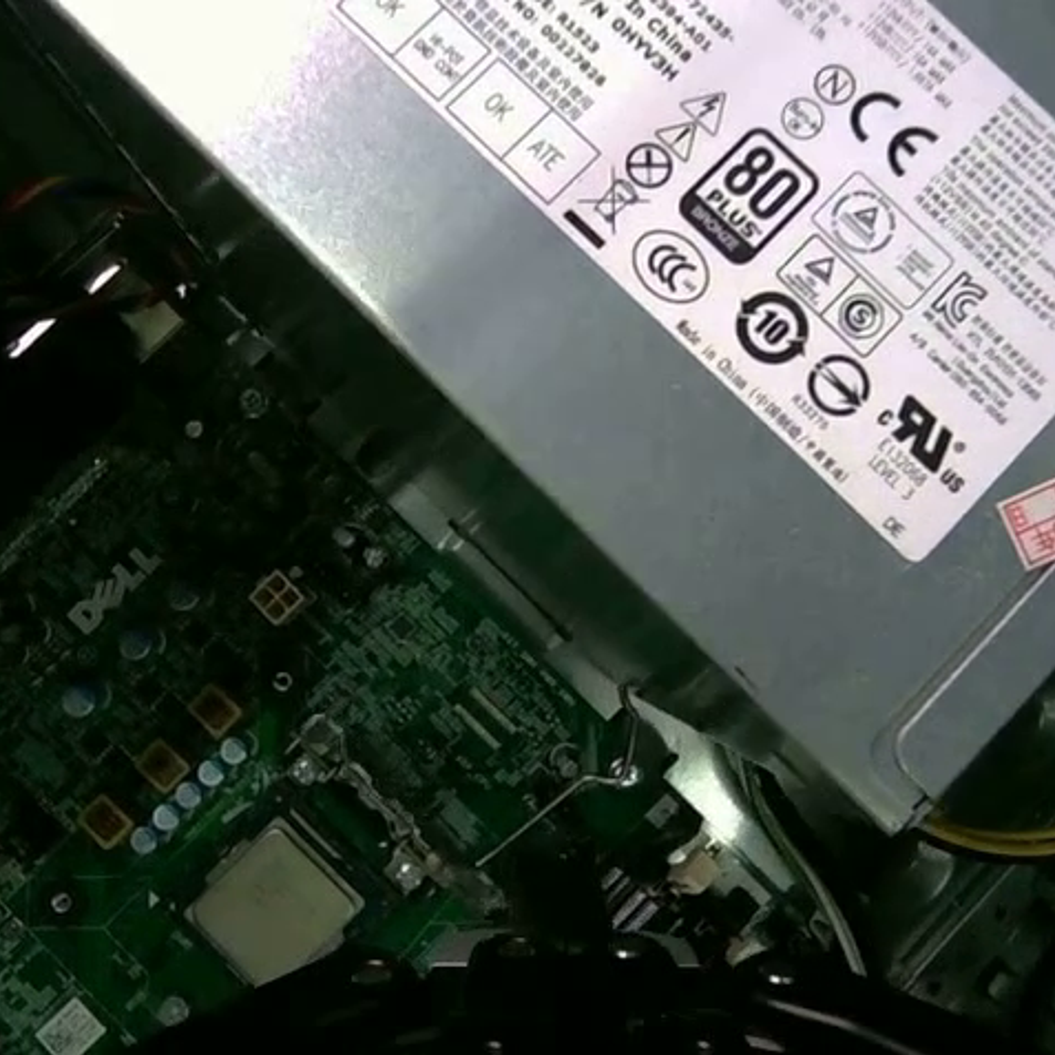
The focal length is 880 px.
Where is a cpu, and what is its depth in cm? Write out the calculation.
Pixel: (277, 903)
Edges: (224, 957), (324, 860)
Size in the image = √((324 - 224)² + (957 - 860)²) = 139 px
Physical size ≈ 3.3 cm
Depth = focal length · physical size / size in the image = 880 · 3.3 / 139 = 20.9 cm
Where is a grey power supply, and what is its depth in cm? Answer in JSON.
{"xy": [722, 332], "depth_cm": 8.2}
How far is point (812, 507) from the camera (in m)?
0.08
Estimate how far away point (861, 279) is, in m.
0.08
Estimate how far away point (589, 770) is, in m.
0.22
